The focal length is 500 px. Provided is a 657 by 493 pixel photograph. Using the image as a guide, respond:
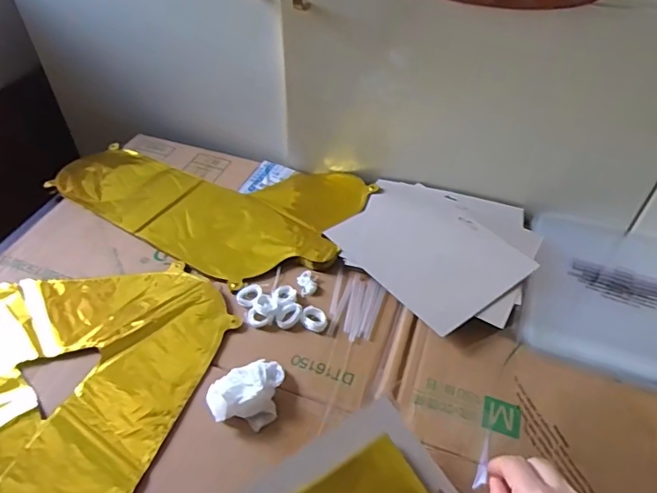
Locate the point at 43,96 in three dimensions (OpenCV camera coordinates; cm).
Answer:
(-58.6, -30.9, 102.0)

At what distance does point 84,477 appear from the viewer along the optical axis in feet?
1.36

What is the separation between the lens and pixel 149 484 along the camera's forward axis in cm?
41.1

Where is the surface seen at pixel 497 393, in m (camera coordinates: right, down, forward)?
(0.161, 0.140, 0.472)

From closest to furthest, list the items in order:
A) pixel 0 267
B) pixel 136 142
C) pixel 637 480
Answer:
pixel 637 480 → pixel 0 267 → pixel 136 142

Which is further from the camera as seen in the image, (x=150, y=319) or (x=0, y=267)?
(x=0, y=267)

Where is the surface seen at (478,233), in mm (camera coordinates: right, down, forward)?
(181, -15, 598)

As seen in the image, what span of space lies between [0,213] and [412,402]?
1.02 meters

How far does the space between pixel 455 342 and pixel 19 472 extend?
1.343ft

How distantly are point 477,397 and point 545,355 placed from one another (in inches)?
3.59

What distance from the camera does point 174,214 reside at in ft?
2.09

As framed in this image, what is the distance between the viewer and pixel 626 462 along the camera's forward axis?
429 millimetres

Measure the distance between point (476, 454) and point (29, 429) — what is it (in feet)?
1.28

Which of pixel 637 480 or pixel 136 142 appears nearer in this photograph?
pixel 637 480

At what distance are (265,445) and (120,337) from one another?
0.625ft

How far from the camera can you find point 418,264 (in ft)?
1.86

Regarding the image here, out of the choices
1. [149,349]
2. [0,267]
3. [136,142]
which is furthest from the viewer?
[136,142]

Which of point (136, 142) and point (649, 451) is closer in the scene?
point (649, 451)

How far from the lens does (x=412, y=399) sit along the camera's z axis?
46.5cm

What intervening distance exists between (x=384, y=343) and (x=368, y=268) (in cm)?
9.3

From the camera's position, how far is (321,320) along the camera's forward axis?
523mm

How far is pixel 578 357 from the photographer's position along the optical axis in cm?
50.6

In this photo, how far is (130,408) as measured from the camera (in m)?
0.45
